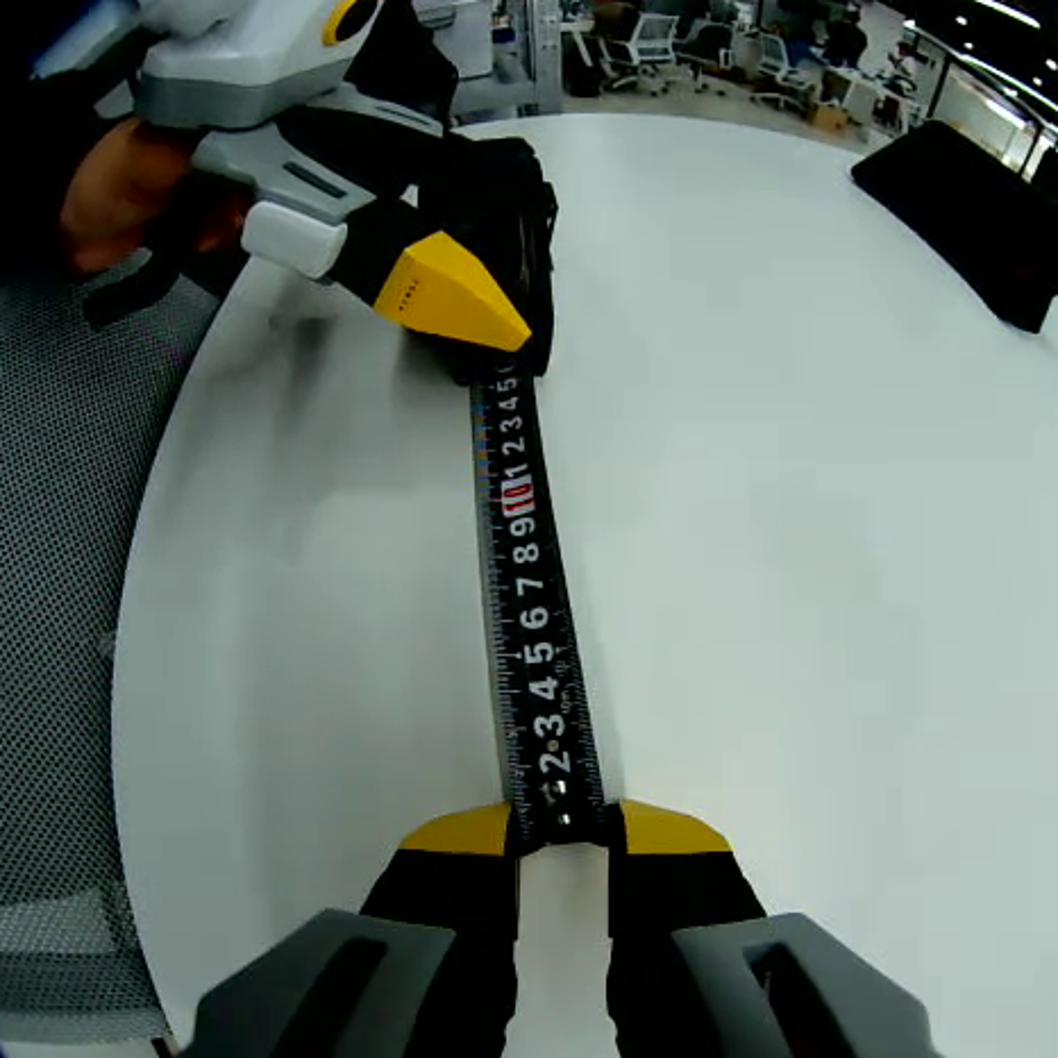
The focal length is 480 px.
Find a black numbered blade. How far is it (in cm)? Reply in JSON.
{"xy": [548, 748], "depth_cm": 11.1}
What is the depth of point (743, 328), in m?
0.179
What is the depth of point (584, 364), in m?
0.176
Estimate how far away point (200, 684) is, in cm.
13.9
